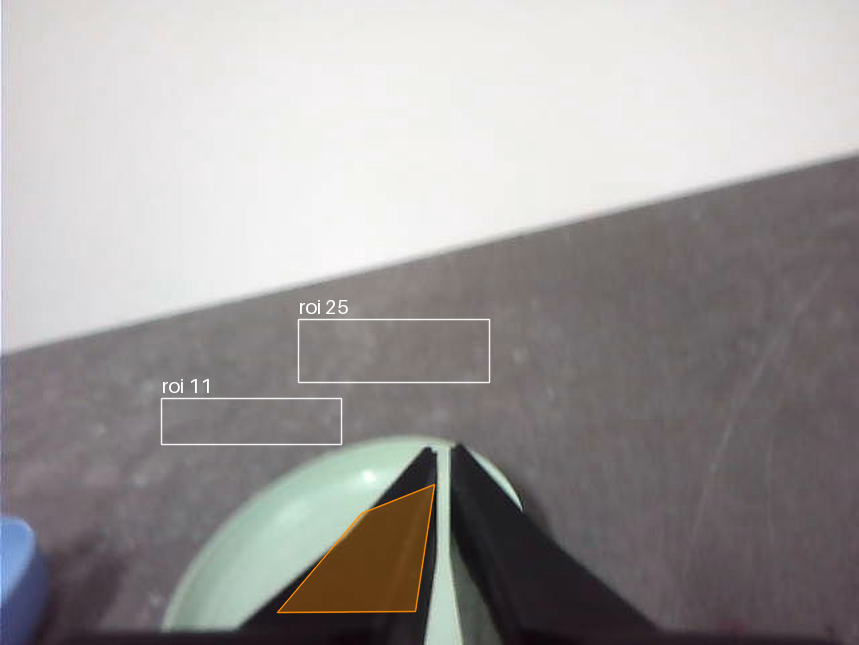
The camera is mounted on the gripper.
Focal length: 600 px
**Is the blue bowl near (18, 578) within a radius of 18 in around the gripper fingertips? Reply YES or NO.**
YES.

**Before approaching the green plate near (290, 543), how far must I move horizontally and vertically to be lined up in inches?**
For a straight-on approach to the green plate near (290, 543), shift the end effector 3.7 in to the left and 7.7 in down.

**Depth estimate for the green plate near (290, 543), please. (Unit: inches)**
From the viewpoint of this photo, the green plate near (290, 543) is 14.9 in away.

